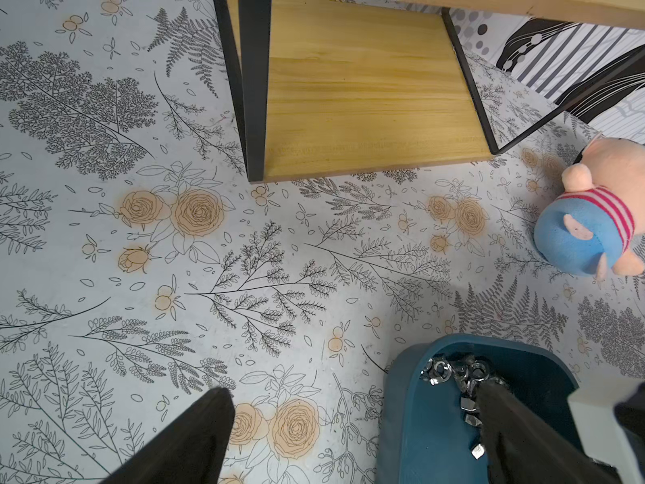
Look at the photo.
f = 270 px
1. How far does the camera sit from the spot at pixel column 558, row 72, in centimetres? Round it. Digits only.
38
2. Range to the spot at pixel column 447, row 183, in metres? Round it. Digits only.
0.31
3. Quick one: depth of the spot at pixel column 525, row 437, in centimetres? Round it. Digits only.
6
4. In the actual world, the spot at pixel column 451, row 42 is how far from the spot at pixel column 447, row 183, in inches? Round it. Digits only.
8
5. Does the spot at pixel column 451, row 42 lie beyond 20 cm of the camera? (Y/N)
Y
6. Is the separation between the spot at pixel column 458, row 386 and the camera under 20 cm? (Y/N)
N
